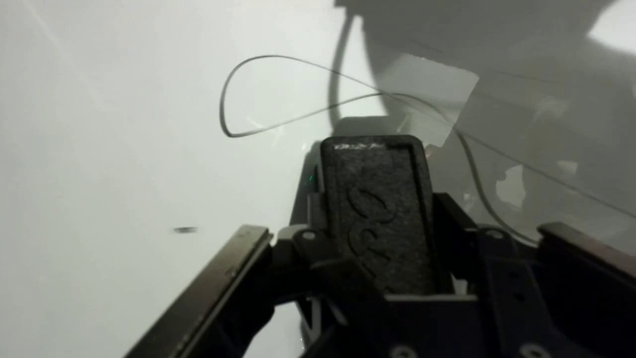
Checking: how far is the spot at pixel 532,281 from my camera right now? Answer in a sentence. The spot at pixel 532,281 lies at roughly 10 centimetres from the camera.
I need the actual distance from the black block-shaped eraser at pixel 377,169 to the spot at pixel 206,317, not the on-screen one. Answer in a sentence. distance from the black block-shaped eraser at pixel 377,169 to the spot at pixel 206,317 is roughly 10 centimetres
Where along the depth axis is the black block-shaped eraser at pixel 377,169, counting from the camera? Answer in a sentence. Looking through the camera, the black block-shaped eraser at pixel 377,169 is about 17 centimetres away.
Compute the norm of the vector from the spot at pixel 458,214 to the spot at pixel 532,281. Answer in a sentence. The spot at pixel 458,214 and the spot at pixel 532,281 are 5 centimetres apart.
